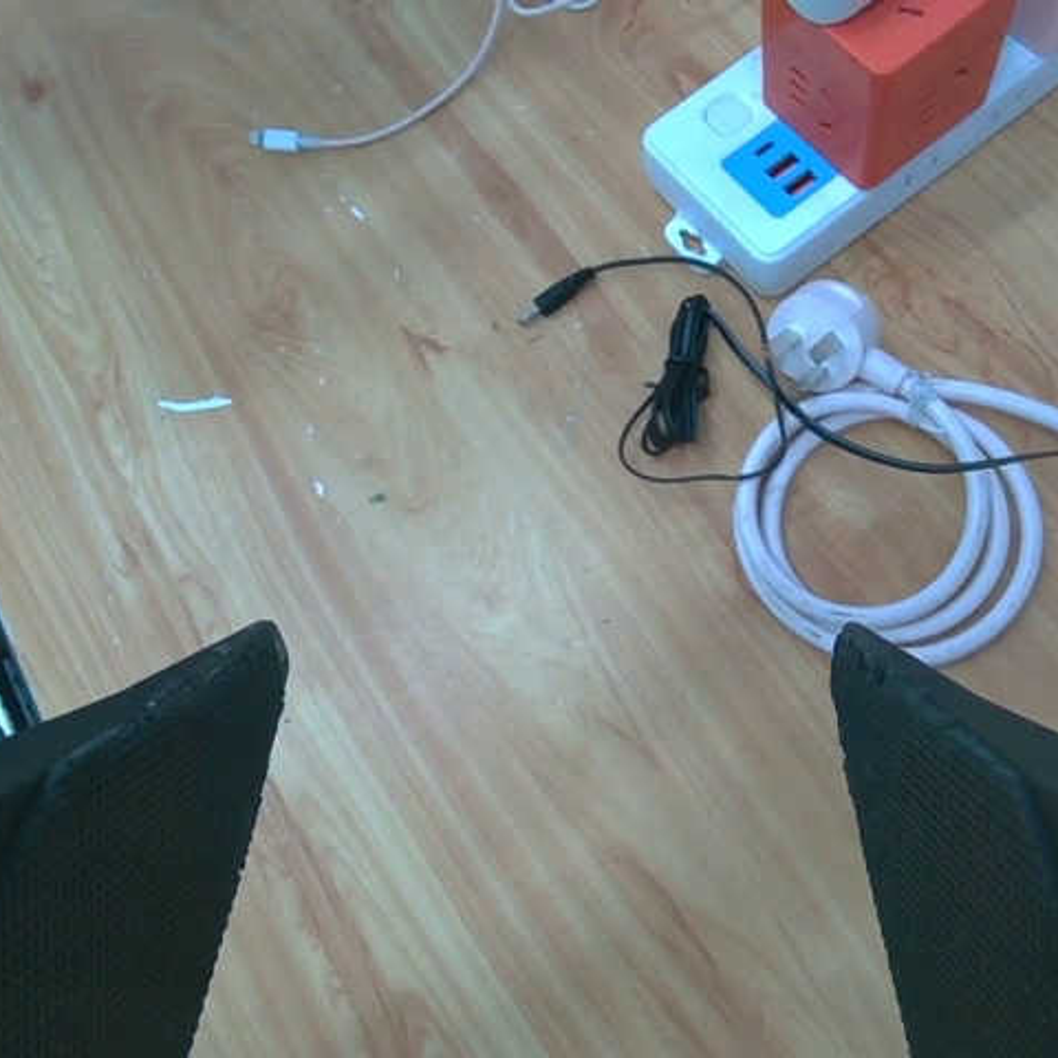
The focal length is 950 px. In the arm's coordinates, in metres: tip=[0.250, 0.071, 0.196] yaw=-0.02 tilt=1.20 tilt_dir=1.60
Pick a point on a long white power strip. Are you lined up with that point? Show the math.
Long white power strip: pixel (728, 230)
Where the gripper would land, going straight down: (642, 753)
Error right in the picture ≈ 0.036 m
Error up in the picture ≈ 0.182 m
Picture right, in the arm's axes = (cos(yaw), sin(yaw)) = (cos(-0.02), sin(-0.02)) = (1.000, -0.020)
Picture up, in the arm's axes = (-sin(yaw), cos(yaw)) = (0.020, 1.000)
Move = error right × picture right + error up × picture up = 0.036 × (1.000, -0.020) + 0.182 × (0.020, 1.000) = (0.040, 0.181) m
Goal = tip + move = (0.250, 0.071) + (0.040, 0.181) = (0.290, 0.252) m
Distance to move = √(0.040² + 0.181²) = 0.185 m
Lined up (within 0.02 m)? 0.185 ≥ 0.02, so no
